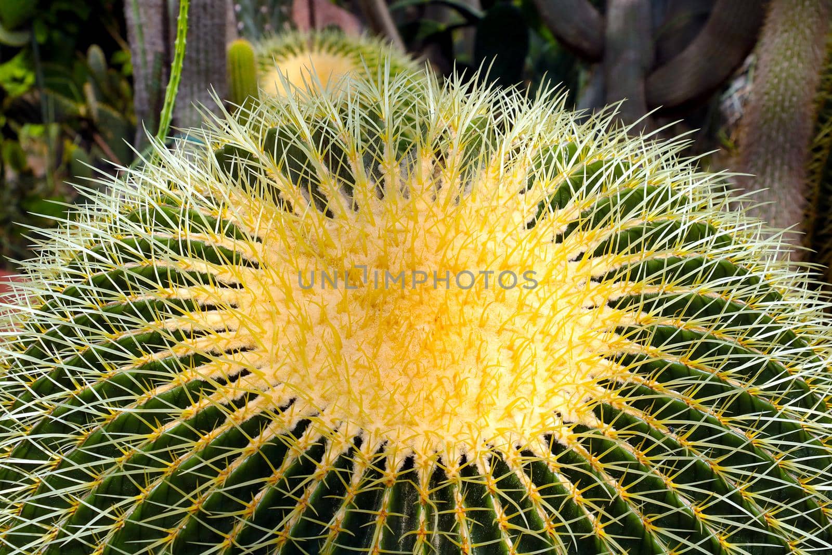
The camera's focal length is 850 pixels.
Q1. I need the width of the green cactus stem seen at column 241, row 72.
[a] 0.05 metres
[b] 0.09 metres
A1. a

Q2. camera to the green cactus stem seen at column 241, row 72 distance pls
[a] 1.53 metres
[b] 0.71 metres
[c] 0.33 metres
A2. a

